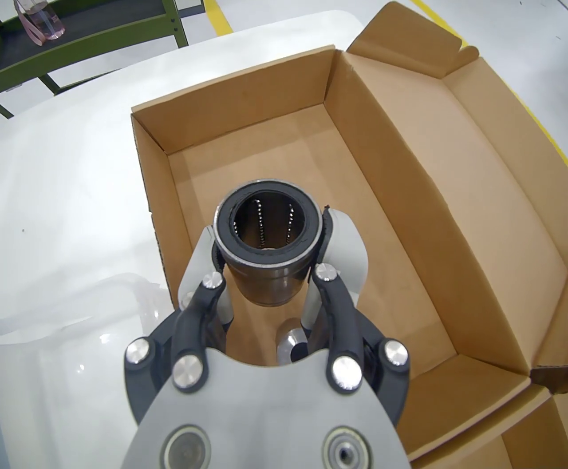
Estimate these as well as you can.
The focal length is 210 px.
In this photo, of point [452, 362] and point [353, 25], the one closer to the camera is point [452, 362].
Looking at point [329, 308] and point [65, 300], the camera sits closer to point [329, 308].
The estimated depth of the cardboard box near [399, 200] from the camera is 20 centimetres.
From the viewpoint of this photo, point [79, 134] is 26 centimetres away.
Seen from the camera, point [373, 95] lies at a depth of 18 centimetres.
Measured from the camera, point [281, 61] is 20 centimetres away.
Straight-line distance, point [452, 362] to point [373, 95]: 25 centimetres.
